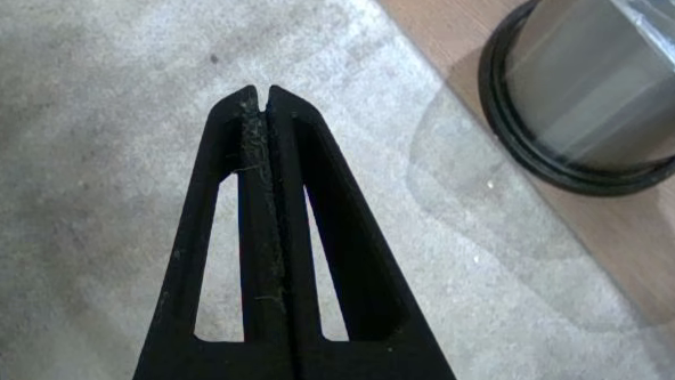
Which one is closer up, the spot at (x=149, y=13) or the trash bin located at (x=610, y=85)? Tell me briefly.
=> Going with the trash bin located at (x=610, y=85).
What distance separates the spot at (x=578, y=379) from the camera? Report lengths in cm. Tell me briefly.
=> That's 76.2 centimetres.
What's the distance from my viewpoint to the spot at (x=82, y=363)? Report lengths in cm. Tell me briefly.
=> 68.6 centimetres or so.
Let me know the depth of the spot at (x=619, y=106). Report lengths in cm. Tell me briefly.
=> Roughly 69.3 centimetres.
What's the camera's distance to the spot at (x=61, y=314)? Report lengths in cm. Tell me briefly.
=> Close to 69.4 centimetres.
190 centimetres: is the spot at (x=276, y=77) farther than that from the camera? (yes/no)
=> No.
